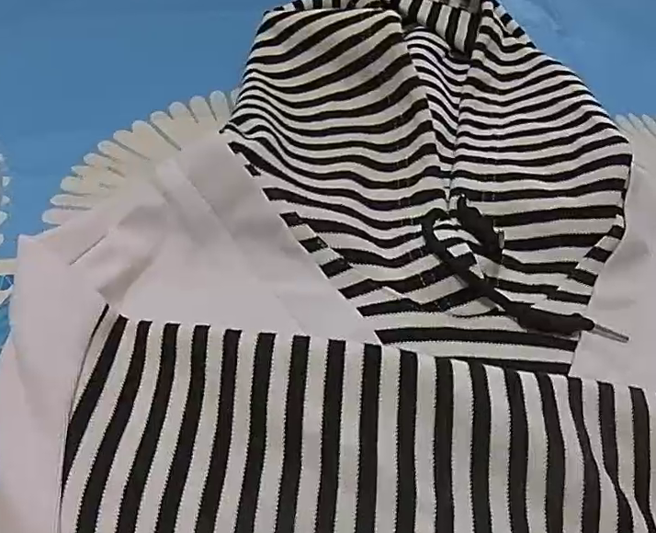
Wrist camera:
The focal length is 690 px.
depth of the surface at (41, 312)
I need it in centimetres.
Around 32 centimeters.
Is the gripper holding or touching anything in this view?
No gripper is visible in this view, so nothing can be seen being held or touched by one.
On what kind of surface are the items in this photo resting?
They are resting on a blue surface decorated with cream-colored, petal-like shapes.
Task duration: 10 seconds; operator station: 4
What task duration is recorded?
The recorded task duration is 10 seconds.
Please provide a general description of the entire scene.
A garment with a black and white striped hood and a dark drawstring lies on a blue surface with cream petal-like patterns. Part of the garment is plain and pale, while a section in the foreground has black and white stripes.
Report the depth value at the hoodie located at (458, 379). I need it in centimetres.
Around 30 centimeters.
